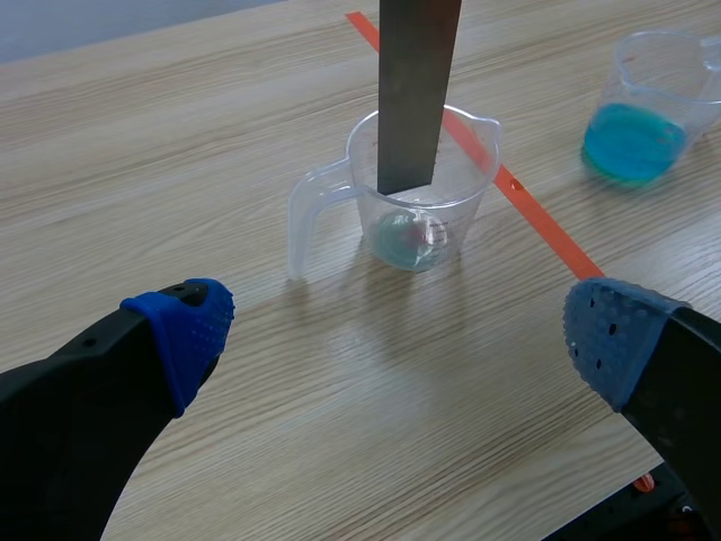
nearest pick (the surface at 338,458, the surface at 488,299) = surface at 338,458
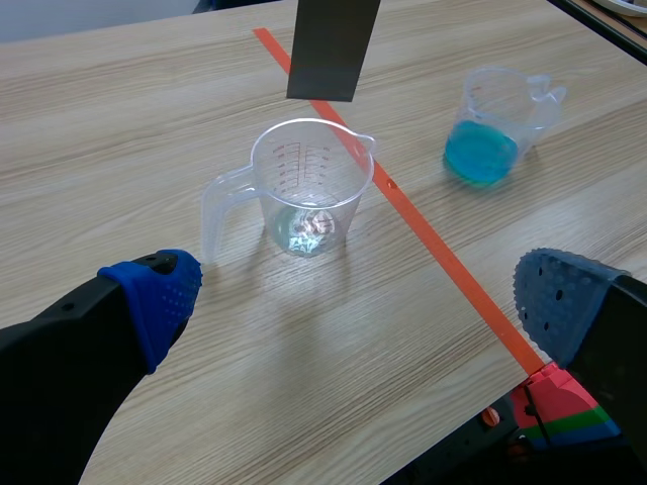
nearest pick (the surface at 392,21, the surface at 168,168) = surface at 168,168
